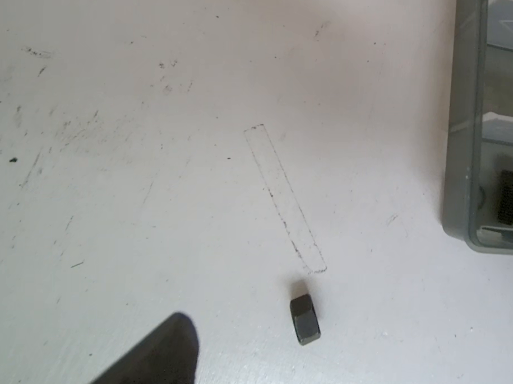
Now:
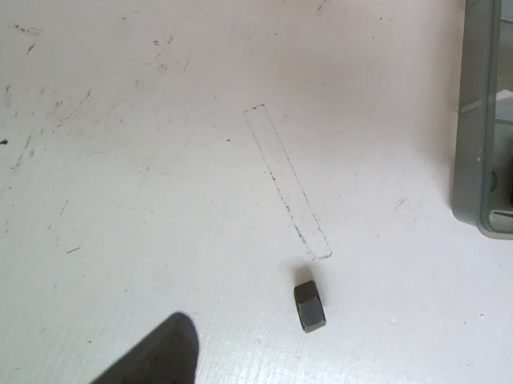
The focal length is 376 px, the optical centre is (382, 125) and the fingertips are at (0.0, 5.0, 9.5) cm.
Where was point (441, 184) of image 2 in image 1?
[432, 200]
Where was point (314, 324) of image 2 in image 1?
[309, 337]
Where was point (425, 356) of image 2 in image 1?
[416, 369]
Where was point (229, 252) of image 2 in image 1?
[227, 267]
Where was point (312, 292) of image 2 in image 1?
[308, 305]
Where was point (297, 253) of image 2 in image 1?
[294, 268]
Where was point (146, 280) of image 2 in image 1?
[147, 293]
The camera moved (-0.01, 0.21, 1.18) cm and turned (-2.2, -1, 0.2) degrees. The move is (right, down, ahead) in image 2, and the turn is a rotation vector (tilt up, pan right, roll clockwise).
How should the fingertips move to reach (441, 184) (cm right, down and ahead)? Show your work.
In image 1: (432, 200)
Lens distortion: small
Without the rotation = (432, 200) rotated by (2.2, 1, -0.2) degrees = (439, 185)
Shift in x = 439 - 441 = -2 px, too small to triangulate
Estimated depth ~ 23.5 cm
Right of the camera ~ 3.7 cm
Down from the camera ~ 3.5 cm
Offset = (right, down, depth) - fingertips = (3.7, 3.5, 23.5) - (0.0, 5.0, 9.5) = (3.7, -1.5, 14.0) cm
Between the fingers? no
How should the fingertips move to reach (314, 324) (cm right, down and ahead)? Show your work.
In image 1: (309, 337)
Lens distortion: small
Without the rotation = (309, 337) rotated by (2.2, 1, -0.2) degrees = (318, 318)
Shift in y = 318 - 324 = -6 px, too small to triangulate
Estimated depth ~ 19.2 cm
Right of the camera ~ -3.5 cm
Down from the camera ~ 9.6 cm
Offset = (right, down, depth) - fingertips = (-3.5, 9.6, 19.2) - (0.0, 5.0, 9.5) = (-3.5, 4.6, 9.7) cm
Between the fingers? no
